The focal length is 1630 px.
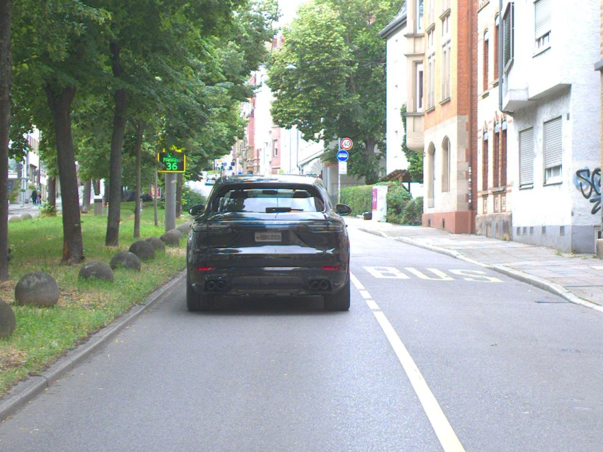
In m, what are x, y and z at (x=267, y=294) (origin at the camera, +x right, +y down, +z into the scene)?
(-0.39, 0.78, 18.76)

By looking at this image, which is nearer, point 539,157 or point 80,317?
point 80,317

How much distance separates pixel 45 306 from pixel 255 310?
10.2 ft

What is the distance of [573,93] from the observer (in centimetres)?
3800

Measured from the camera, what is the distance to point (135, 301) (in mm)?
19571

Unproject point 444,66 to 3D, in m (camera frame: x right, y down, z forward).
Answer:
(5.67, -6.28, 64.59)

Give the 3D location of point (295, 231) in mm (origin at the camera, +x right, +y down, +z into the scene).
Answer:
(-70, 65, 18594)

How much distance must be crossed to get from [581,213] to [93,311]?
836 inches

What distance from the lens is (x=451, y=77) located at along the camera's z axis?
61.5 metres

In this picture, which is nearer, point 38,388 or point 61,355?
point 38,388

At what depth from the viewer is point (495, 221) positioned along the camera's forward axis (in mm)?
52404

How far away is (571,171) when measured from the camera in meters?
38.9

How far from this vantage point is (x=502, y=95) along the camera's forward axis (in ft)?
168

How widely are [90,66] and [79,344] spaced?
13.1 meters

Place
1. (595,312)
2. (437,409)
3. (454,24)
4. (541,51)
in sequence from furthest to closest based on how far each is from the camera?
(454,24) > (541,51) > (595,312) > (437,409)

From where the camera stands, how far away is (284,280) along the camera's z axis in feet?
60.7

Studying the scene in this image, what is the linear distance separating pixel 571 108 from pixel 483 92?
18.3 m

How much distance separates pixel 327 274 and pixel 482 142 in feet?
127

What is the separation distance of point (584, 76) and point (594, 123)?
1080 mm

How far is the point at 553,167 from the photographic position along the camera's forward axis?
40.8 metres

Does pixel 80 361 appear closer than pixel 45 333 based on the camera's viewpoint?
Yes

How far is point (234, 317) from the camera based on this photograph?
19196mm

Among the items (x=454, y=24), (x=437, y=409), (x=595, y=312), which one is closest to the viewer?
(x=437, y=409)
